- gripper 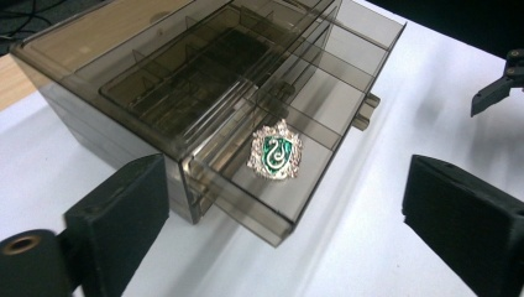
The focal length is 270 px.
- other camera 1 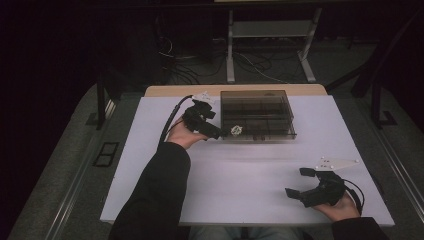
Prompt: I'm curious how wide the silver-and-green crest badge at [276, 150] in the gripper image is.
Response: Maybe 3.2 centimetres.

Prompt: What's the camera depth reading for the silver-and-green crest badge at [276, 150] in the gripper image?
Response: About 17.0 centimetres.

